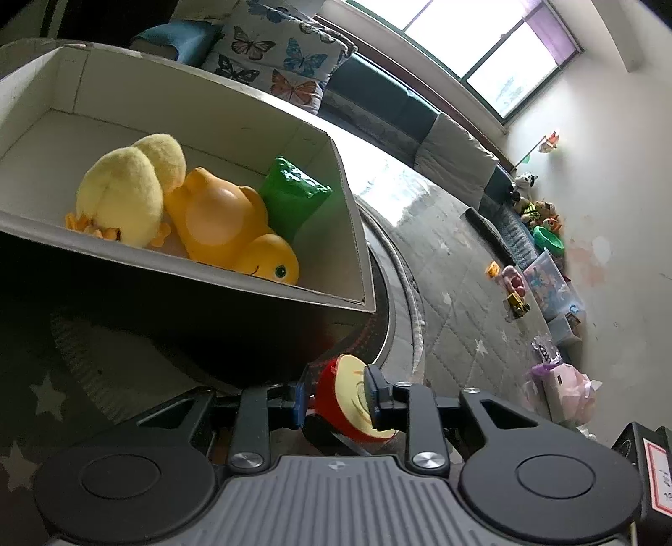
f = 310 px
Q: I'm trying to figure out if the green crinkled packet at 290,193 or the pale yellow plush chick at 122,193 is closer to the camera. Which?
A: pale yellow plush chick
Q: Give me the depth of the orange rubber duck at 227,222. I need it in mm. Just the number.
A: 162
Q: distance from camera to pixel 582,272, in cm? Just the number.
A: 165.5
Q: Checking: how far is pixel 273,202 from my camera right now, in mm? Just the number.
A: 188
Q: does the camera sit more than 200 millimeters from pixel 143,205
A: nope
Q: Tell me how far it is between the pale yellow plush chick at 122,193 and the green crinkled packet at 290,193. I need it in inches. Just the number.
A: 4.0
